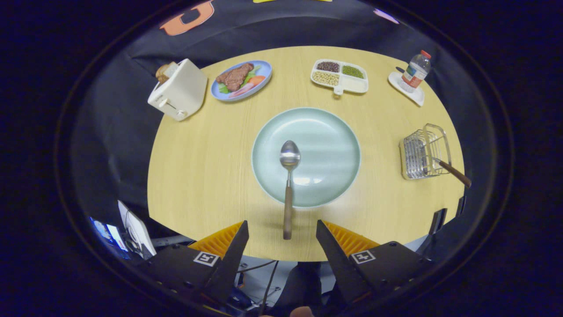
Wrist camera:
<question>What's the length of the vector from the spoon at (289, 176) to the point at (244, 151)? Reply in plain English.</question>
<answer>I get 11.7 cm.</answer>
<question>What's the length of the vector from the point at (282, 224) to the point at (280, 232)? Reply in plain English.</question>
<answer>I get 2.0 cm.</answer>
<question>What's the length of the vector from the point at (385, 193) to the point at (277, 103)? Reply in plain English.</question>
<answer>I get 33.7 cm.</answer>
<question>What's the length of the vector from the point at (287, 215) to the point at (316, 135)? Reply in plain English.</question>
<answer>I get 17.8 cm.</answer>
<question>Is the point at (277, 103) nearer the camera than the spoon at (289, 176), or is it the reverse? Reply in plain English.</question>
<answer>That would be the spoon at (289, 176).</answer>
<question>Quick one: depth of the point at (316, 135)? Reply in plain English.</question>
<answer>I'd say 27.3 cm.</answer>
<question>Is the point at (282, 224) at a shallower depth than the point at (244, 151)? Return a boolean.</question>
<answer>true</answer>
